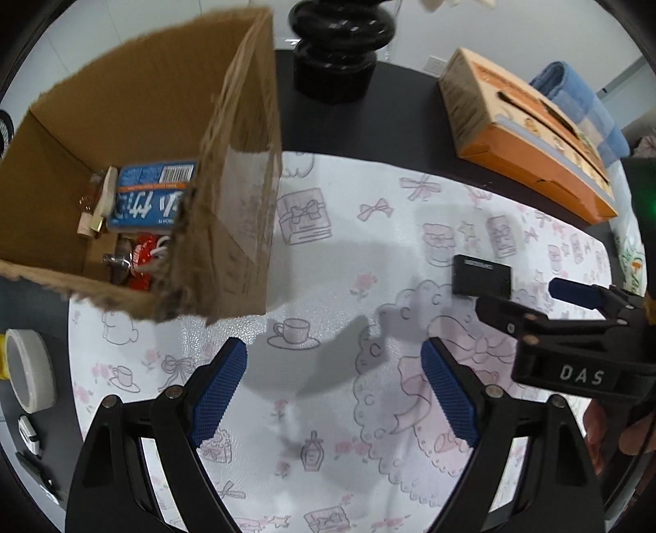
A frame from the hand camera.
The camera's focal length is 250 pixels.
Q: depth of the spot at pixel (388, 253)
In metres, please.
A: about 0.185 m
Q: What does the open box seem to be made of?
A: It seems to be made of brown cardboard.
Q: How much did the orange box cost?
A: The photo can't tell.
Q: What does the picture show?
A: A black gripper with two blue-padded jaws reaches over a dark table with a white patterned mat, an open box holding small items, and other objects around it.
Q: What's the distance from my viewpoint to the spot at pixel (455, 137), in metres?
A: about 0.209 m
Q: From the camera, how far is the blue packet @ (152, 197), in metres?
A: about 0.134 m
